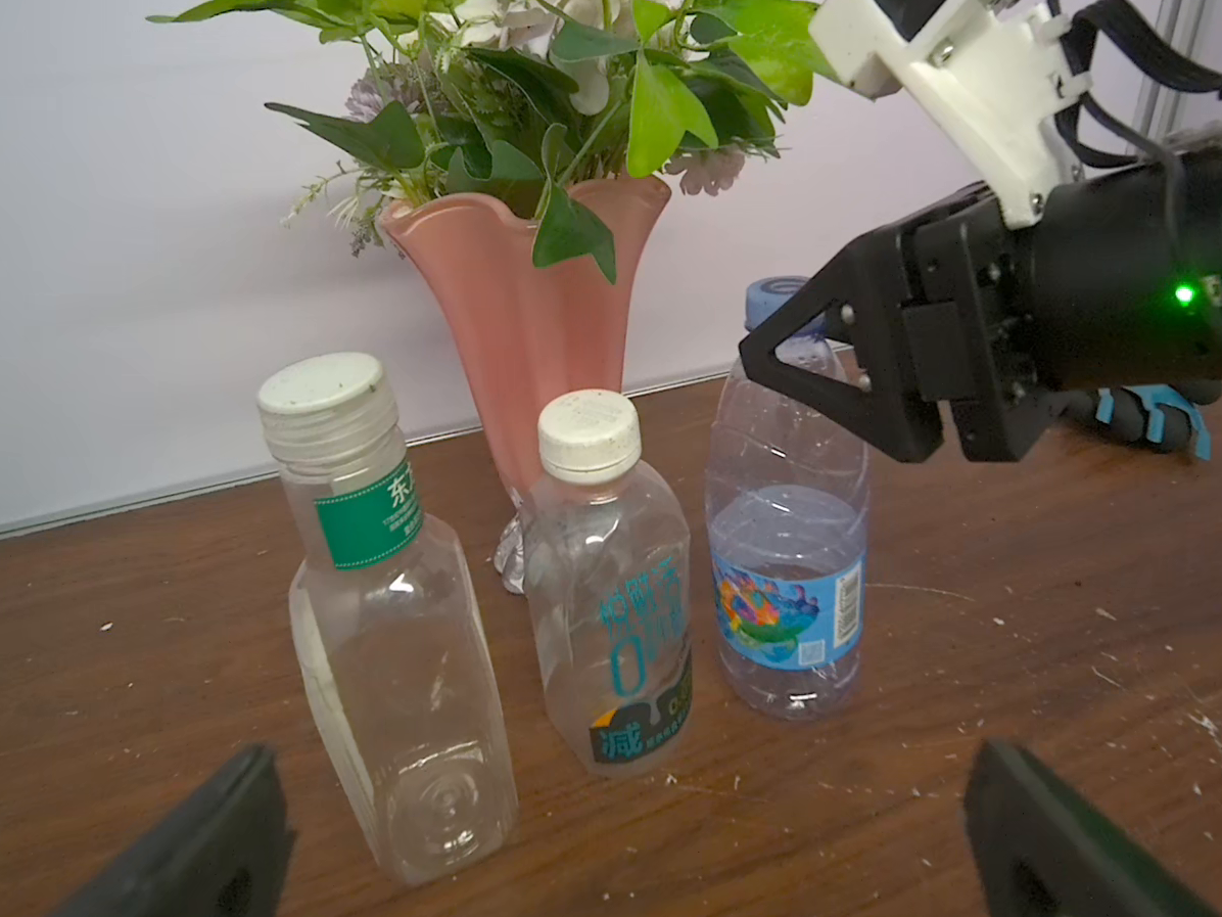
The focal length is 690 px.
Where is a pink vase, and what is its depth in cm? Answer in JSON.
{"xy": [535, 321], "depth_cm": 33.8}
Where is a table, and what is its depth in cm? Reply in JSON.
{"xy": [1118, 713], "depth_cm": 32.9}
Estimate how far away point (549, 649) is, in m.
0.300
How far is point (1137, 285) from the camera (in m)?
0.167
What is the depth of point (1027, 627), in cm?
37.7
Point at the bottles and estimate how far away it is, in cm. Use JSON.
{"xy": [408, 658], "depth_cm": 24.2}
